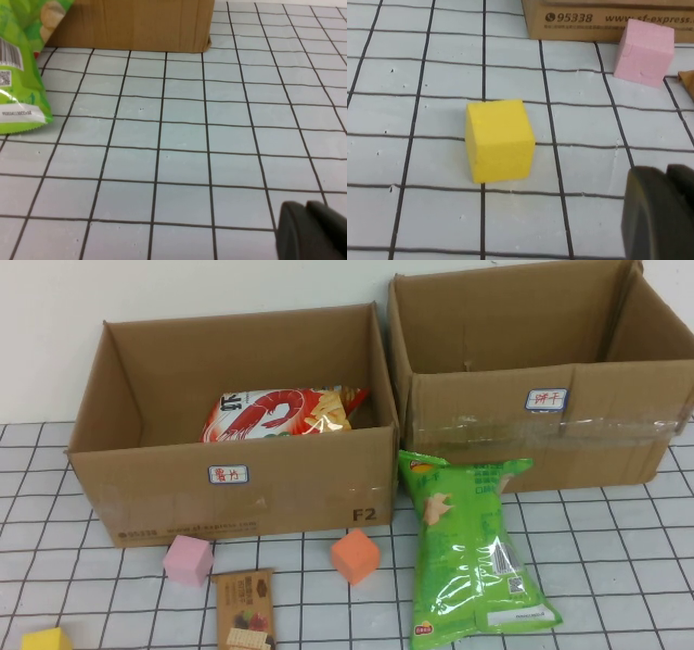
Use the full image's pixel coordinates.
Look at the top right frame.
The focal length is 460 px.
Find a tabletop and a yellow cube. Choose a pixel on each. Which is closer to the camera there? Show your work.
Tabletop: at (355, 85), depth ≈ 36.2 cm
Yellow cube: at (500, 139), depth ≈ 27.8 cm
Comparison: 27.8 < 36.2
Closer: yellow cube
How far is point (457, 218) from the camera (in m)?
0.278
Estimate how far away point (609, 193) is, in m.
0.299
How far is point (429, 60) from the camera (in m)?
0.391
